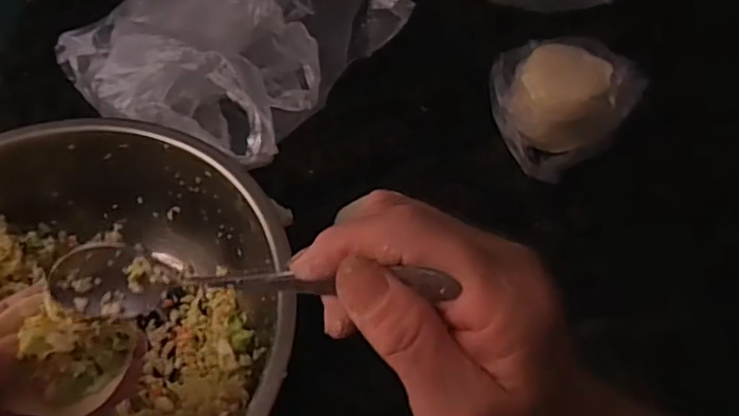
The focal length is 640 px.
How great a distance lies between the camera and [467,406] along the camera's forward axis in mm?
205

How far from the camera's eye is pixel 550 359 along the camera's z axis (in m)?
0.21

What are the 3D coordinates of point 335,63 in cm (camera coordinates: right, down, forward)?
(-2.7, -11.1, 48.0)

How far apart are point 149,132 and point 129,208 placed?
0.07 metres

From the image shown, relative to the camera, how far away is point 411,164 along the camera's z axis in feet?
1.60

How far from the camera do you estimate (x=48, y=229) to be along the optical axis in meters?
0.41

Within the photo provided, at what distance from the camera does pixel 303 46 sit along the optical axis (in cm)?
51.9

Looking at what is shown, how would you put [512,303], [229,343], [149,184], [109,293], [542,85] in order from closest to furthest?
[512,303], [109,293], [229,343], [149,184], [542,85]

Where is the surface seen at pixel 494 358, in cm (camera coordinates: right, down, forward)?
(3.7, 4.5, 20.5)

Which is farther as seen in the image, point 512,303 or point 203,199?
point 203,199

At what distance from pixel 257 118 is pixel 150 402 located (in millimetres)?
169

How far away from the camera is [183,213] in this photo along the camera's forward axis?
1.356ft

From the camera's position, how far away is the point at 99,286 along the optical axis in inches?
11.22

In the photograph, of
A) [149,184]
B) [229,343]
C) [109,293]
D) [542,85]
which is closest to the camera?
[109,293]

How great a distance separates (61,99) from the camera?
502mm

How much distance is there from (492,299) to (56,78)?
1.488 ft

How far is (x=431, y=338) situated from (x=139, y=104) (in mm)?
279

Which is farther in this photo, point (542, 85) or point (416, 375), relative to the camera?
point (542, 85)

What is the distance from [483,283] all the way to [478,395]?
35 millimetres

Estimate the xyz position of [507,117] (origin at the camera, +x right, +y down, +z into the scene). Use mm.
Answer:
(104, -71, 492)

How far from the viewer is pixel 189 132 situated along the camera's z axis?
39.0cm

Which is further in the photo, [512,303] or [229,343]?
[229,343]

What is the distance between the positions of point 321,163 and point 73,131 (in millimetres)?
178
